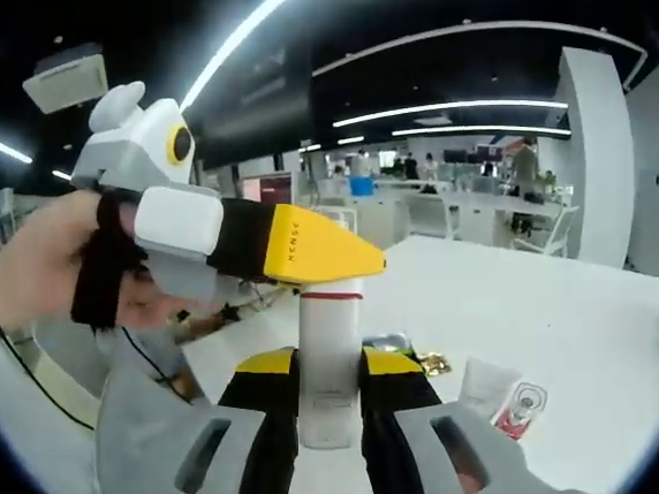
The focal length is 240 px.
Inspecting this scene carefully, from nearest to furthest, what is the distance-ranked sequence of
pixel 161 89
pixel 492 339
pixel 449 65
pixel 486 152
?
pixel 492 339, pixel 161 89, pixel 449 65, pixel 486 152

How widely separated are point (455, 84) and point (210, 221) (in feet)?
14.63

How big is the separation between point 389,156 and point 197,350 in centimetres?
530.0

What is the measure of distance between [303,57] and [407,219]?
2001mm

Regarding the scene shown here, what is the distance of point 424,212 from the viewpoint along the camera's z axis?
2.09 metres

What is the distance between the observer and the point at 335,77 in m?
3.19

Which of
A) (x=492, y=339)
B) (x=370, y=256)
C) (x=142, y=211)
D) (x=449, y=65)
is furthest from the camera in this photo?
(x=449, y=65)

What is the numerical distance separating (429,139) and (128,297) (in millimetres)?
5542

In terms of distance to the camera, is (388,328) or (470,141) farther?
(470,141)

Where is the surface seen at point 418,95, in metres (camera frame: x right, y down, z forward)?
(1.596, -2.718, 3.551)

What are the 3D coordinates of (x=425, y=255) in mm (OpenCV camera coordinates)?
(407, 35, 982)

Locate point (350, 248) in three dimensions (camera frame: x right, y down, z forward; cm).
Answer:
(0.8, 0.0, 9.1)

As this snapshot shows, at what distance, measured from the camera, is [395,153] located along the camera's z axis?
4.93 meters

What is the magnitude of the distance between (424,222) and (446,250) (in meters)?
1.19

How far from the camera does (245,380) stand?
7.7 centimetres

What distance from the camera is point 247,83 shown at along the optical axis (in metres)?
0.61

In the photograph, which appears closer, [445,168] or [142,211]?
[142,211]

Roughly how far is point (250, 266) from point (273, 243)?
0.01 meters

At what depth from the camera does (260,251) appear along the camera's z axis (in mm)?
81

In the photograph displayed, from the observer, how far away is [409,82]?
3181 mm

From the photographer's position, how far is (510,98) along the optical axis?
112.08 inches

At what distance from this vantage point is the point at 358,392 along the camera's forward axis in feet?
0.30
